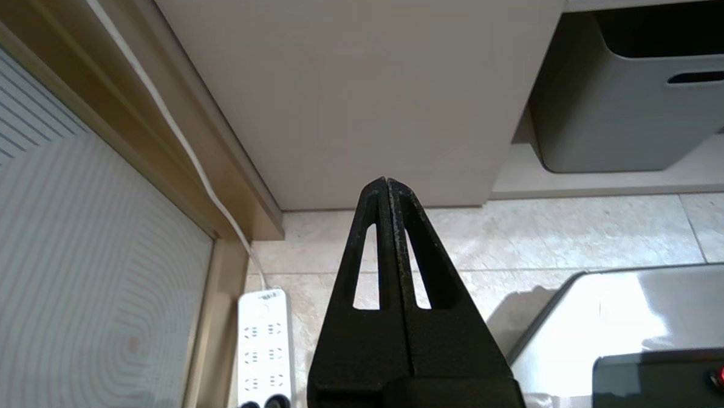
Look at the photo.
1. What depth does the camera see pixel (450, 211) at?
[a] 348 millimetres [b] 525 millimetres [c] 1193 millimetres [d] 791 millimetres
d
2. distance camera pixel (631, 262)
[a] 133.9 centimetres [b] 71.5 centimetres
b
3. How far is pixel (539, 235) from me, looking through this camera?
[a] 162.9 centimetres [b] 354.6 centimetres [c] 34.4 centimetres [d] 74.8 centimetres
d
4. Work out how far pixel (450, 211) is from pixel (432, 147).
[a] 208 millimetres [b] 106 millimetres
a
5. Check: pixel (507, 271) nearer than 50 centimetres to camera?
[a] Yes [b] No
b
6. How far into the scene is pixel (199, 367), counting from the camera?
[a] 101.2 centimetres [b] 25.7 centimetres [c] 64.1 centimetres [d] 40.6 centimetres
c
